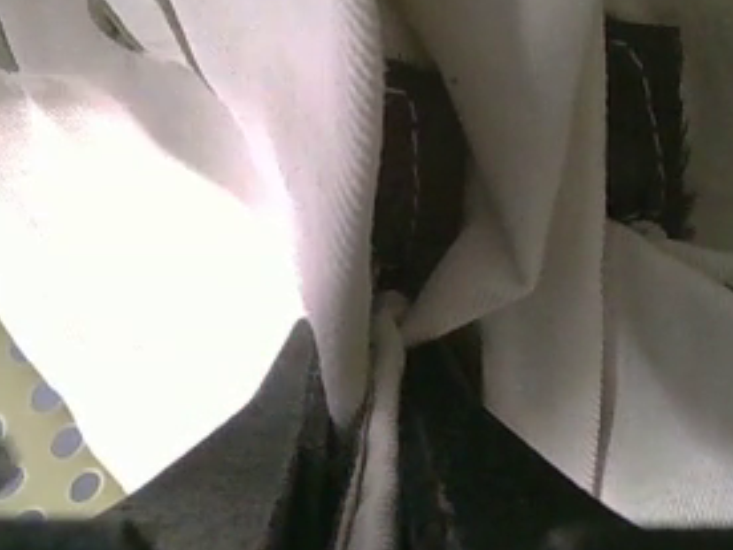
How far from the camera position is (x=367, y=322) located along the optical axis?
11.4 cm

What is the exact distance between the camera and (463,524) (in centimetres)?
7.7

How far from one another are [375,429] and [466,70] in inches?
1.66

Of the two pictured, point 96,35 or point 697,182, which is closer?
point 697,182

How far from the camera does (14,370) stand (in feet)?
0.766

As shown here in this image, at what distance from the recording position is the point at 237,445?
0.315 feet

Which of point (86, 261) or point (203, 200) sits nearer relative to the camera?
point (203, 200)

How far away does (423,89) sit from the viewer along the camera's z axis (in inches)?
4.92

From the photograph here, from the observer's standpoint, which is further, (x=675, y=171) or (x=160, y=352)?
(x=160, y=352)

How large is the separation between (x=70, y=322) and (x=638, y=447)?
0.396 feet

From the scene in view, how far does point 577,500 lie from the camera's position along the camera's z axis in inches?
3.23

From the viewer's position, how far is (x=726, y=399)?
120 millimetres

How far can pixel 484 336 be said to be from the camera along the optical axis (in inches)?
5.21

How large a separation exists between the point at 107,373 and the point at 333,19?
130mm

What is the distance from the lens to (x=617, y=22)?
0.117 m

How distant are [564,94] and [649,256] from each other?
0.026m

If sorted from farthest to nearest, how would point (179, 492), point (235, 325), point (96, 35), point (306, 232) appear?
point (235, 325) → point (96, 35) → point (306, 232) → point (179, 492)

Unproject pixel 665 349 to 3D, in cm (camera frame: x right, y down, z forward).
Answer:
(3.5, 0.9, 12.4)

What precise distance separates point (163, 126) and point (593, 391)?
8.1 centimetres

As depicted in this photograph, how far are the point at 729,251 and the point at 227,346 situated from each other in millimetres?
95

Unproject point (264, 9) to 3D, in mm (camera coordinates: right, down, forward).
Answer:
(-11, -29, 111)

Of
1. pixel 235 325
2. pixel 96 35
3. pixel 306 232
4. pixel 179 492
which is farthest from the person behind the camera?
pixel 235 325

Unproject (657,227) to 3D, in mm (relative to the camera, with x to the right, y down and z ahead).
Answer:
(36, -6, 127)
